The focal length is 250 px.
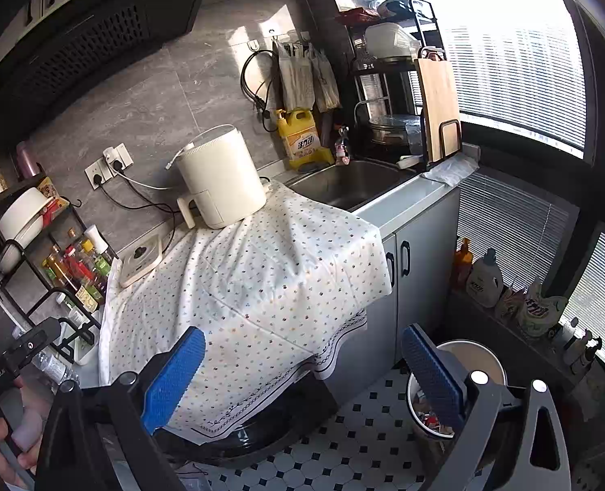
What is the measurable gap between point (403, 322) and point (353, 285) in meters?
0.446

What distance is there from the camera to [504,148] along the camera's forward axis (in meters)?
0.560

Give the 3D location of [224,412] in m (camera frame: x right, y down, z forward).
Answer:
(-0.193, 0.409, 0.491)

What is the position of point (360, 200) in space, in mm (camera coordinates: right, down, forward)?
(214, -170, 905)

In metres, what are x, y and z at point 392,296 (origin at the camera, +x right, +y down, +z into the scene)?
(0.269, 0.153, 0.705)

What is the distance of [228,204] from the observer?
2.221 ft

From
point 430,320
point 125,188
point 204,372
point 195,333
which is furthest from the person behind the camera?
point 430,320

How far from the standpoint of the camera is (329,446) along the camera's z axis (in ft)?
2.854

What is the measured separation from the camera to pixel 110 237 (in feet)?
2.404

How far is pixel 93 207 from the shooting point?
65.6cm

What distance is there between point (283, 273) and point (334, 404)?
2.547 feet

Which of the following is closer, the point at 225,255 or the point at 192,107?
the point at 225,255

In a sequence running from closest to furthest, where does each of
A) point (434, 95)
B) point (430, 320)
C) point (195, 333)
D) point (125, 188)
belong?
point (195, 333)
point (434, 95)
point (125, 188)
point (430, 320)

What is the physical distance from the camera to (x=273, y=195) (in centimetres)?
77.4

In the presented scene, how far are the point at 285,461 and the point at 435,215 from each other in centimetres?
121.3

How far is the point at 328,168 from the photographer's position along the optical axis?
88.3 cm

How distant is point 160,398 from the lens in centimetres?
6.4

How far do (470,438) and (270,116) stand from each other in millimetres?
977

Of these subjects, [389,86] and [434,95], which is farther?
[389,86]

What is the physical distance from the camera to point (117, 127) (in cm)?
59.8

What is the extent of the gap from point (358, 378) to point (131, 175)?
1149mm

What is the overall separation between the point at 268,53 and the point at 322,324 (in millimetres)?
944

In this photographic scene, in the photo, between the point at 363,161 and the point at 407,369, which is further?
the point at 407,369
